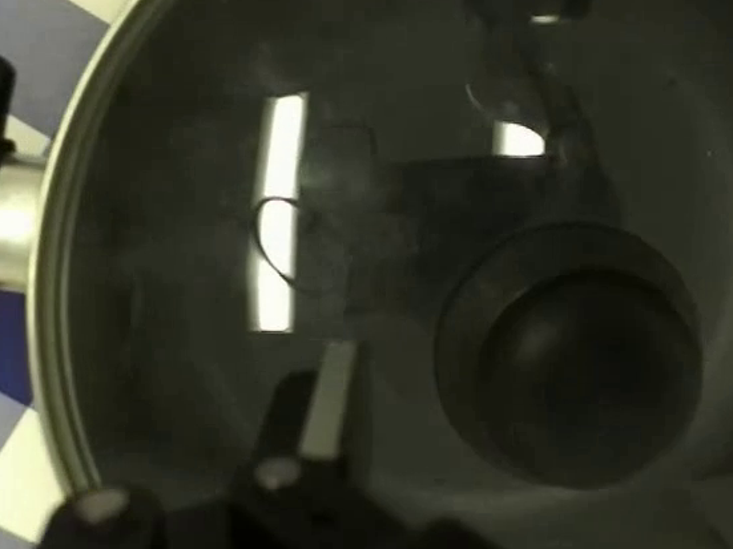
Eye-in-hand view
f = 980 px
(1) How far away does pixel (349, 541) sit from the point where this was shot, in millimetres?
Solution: approximately 104 mm
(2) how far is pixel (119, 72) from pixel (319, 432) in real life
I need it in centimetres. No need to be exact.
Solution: approximately 13 cm
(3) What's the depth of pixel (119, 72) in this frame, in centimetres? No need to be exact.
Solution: approximately 23 cm
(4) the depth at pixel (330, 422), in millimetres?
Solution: approximately 130 mm
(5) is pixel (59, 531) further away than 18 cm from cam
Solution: no
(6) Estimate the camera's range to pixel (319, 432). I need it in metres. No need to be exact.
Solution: approximately 0.13 m
